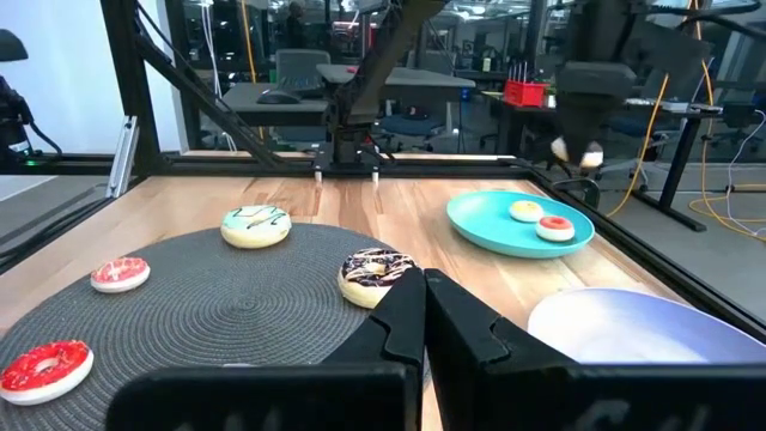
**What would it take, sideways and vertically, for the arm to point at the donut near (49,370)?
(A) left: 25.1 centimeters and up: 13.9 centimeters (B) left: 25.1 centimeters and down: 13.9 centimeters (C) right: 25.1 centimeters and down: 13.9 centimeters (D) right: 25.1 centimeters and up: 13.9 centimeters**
B

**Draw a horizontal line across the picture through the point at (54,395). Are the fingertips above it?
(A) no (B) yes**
B

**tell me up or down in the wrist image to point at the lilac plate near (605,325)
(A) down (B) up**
A

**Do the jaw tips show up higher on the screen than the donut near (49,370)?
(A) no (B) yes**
B

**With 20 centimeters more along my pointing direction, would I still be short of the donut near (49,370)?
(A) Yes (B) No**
B

